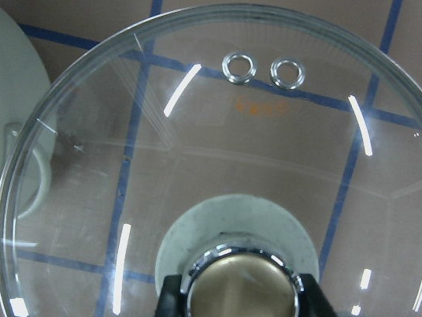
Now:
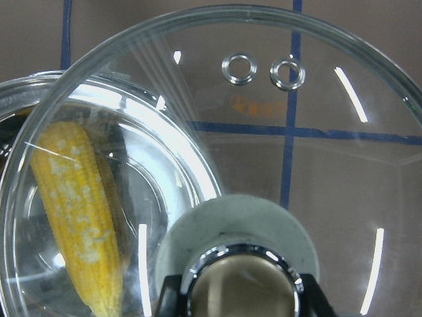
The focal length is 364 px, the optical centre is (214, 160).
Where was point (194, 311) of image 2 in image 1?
moved
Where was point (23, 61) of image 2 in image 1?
out of view
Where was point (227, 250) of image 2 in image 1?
moved
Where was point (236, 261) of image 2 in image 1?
moved
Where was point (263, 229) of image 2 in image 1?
moved
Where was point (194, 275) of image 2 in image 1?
moved
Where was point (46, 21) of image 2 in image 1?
out of view
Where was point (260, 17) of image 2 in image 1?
moved
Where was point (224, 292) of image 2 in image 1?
moved
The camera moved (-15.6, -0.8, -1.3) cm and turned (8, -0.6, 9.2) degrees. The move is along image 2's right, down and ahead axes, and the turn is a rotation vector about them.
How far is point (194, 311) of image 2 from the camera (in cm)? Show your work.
In image 1: it moved, so can't triangulate
Estimated depth ≈ 13.0 cm
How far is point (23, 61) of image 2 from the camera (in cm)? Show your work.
In image 1: out of view, so can't triangulate
Estimated depth ≈ 37.8 cm
